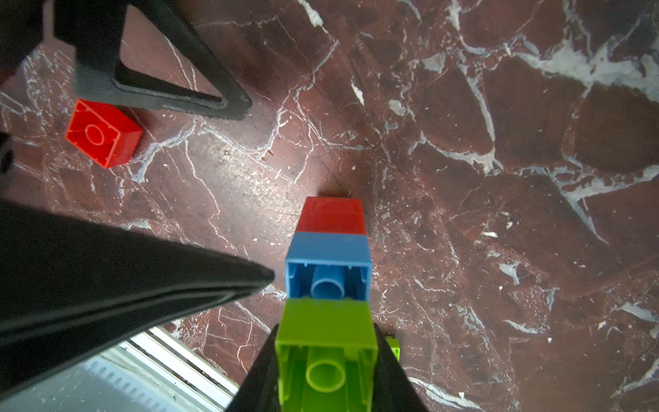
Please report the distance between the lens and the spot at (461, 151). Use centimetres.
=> Estimated at 16.3 cm.
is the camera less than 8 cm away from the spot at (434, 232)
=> no
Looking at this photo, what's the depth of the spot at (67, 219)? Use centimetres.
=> Maybe 3.8 cm.
